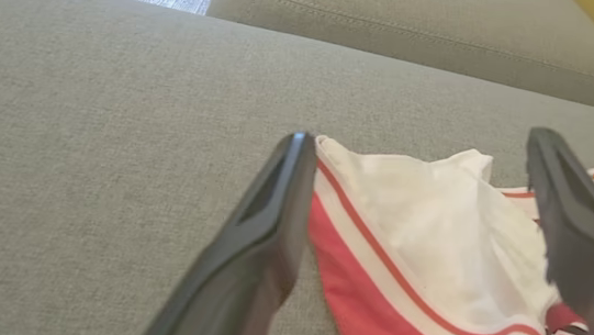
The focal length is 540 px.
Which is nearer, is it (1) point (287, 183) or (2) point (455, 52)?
(1) point (287, 183)

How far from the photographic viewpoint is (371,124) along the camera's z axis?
340 millimetres

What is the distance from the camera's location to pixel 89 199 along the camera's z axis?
0.855 ft

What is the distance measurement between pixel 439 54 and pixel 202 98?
356 millimetres

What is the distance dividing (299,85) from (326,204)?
141 mm

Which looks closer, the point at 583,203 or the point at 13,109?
the point at 583,203

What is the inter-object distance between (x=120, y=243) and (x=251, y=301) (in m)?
0.181

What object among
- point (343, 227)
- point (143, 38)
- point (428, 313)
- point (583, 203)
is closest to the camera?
point (583, 203)

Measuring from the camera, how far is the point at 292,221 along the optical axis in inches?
3.46

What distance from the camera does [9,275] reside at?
0.228m

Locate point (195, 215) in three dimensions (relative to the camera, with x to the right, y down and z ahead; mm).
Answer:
(-44, 21, 261)

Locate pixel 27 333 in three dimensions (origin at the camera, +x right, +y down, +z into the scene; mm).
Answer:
(-90, 56, 213)

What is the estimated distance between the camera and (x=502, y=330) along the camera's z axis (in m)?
0.199

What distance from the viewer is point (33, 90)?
314mm

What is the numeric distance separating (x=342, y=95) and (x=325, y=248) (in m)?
0.151

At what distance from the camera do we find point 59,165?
0.900 feet

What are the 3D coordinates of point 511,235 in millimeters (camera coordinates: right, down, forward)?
(97, 32, 236)

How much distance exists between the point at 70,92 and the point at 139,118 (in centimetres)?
4.2

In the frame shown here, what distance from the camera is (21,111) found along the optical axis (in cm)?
30.0

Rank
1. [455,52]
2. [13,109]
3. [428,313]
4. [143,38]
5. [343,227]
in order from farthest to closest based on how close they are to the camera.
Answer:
[455,52] > [143,38] > [13,109] > [343,227] > [428,313]

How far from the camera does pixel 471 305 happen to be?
215mm

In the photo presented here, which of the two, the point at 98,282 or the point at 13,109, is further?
the point at 13,109

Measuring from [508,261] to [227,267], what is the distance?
0.174 m
